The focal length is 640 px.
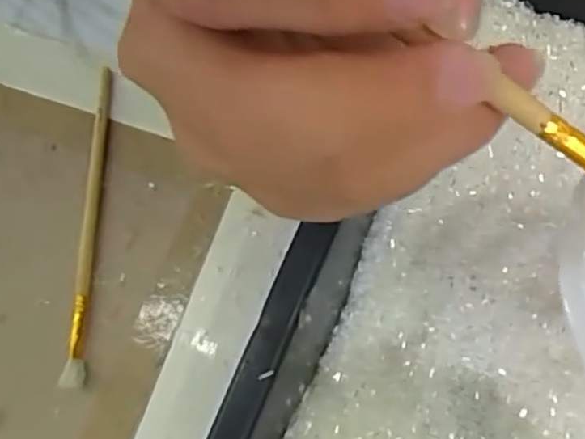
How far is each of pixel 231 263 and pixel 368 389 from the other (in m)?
0.098

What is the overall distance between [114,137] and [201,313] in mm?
109

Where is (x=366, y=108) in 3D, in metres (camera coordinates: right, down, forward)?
(0.013, -0.020, 0.116)

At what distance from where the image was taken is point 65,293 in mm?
350

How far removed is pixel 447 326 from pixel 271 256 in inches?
3.79

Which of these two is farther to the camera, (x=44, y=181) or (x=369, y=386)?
(x=44, y=181)

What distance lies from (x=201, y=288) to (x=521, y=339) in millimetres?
158

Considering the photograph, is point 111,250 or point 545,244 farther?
point 111,250

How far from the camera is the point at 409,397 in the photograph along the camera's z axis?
27.8 centimetres

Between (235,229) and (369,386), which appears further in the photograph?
(235,229)

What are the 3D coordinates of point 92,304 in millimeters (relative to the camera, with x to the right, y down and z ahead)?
(-98, 43, 332)

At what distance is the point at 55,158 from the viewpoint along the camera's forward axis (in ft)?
1.206

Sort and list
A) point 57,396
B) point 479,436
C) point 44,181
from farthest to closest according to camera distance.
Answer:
1. point 44,181
2. point 57,396
3. point 479,436

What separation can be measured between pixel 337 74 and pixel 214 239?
0.225 m

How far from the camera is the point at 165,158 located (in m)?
0.348

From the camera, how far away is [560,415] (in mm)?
251

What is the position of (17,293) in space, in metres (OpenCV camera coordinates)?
(-0.139, 0.039, 0.347)

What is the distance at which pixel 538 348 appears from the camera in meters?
0.265

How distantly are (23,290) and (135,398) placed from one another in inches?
3.29

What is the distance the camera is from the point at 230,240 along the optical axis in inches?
13.07

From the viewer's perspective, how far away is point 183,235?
0.337 meters

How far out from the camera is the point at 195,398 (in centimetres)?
31.3

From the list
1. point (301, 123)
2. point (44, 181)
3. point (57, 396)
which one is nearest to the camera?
point (301, 123)
